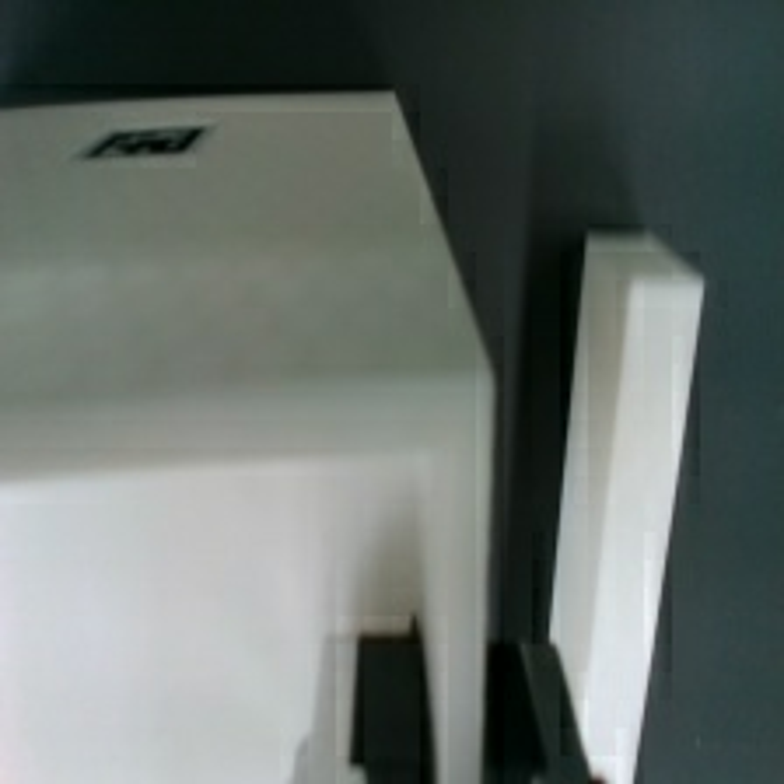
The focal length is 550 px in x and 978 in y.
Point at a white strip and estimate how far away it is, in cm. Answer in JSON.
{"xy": [642, 306], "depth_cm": 15.2}
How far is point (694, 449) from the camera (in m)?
0.197
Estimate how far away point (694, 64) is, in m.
0.168
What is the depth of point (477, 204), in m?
0.171
